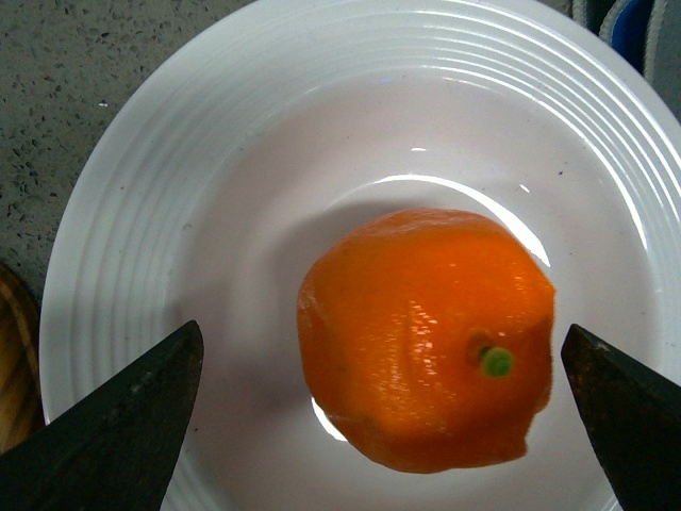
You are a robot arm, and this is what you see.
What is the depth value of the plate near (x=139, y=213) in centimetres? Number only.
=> 11.6
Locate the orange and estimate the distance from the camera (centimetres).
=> (x=426, y=341), 8.8 centimeters
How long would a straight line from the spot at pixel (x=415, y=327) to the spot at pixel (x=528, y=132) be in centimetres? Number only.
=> 10.2
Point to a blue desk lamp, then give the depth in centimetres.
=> can't see any blue desk lamp
